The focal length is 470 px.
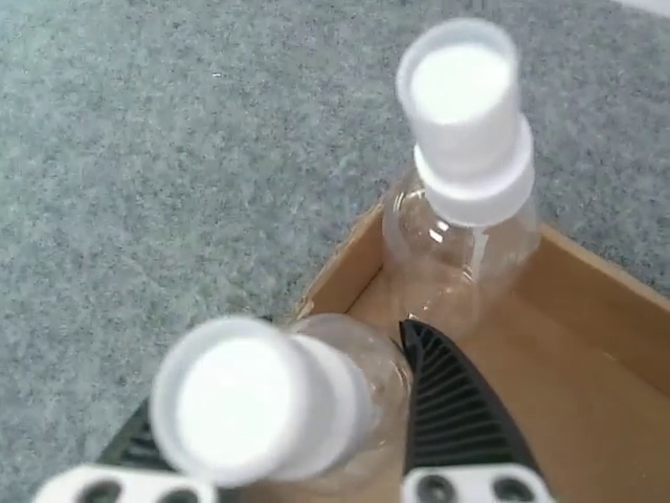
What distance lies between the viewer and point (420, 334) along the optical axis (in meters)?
0.127

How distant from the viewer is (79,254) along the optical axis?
0.287 meters

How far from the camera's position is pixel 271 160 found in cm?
30.5

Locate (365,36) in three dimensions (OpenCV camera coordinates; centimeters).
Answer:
(1.6, -15.8, 34.5)

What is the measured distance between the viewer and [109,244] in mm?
287

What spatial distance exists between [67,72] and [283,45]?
0.159m

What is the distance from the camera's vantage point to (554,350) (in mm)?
257

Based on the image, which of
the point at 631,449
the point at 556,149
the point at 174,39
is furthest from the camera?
the point at 174,39

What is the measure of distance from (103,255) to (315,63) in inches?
7.60

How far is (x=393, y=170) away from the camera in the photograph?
0.974 ft

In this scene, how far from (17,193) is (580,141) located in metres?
0.360

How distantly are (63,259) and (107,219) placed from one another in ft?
0.113

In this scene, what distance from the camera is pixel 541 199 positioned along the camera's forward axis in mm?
281

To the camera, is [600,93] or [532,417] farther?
[600,93]

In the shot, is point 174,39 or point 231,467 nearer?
point 231,467

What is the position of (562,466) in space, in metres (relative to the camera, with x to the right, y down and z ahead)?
(0.110, 0.108, 0.238)

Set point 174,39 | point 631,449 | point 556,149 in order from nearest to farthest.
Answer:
point 631,449 → point 556,149 → point 174,39

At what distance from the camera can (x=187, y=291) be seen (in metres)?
0.271

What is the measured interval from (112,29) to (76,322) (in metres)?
0.231

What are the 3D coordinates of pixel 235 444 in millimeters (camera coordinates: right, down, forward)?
(-16, 28, 68)

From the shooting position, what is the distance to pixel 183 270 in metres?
0.276
